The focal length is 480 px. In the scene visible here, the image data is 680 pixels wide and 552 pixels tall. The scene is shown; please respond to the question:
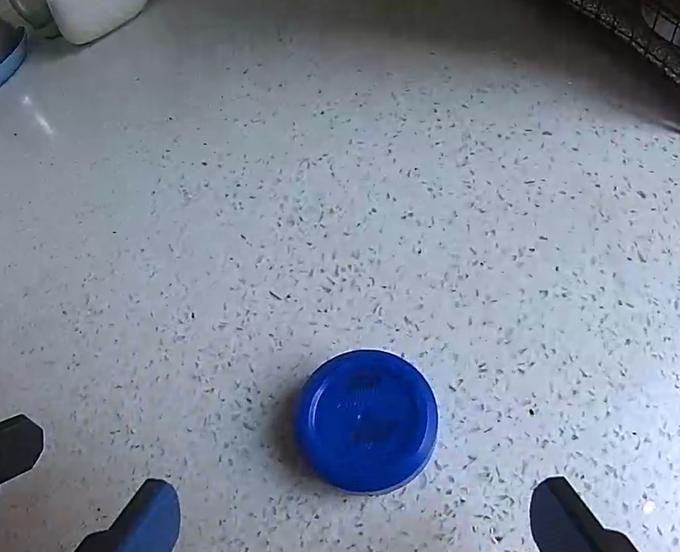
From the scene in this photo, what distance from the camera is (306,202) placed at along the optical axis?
195mm

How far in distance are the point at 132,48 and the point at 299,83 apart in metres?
0.175

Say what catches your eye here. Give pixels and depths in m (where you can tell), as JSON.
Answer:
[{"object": "blue lid", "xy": [366, 419], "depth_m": 0.129}, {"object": "wire rack", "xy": [623, 5]}]

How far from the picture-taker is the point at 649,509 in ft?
0.371

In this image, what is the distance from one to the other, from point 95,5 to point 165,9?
0.062m

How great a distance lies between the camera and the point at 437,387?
0.147 metres

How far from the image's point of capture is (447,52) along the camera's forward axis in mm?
233

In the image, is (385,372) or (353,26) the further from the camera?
(353,26)

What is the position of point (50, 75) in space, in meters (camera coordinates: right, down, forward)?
(-0.255, -0.190, 0.336)

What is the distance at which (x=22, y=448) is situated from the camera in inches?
4.11

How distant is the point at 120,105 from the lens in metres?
0.270

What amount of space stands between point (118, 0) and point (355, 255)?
0.330 m

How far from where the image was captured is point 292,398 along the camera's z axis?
6.08 inches

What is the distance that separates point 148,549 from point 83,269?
161 millimetres

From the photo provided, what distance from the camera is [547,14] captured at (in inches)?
9.66

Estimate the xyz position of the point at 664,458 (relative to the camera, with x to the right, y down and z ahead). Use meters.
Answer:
(0.108, 0.056, 0.120)

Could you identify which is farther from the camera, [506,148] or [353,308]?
[506,148]

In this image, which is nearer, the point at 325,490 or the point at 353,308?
the point at 325,490
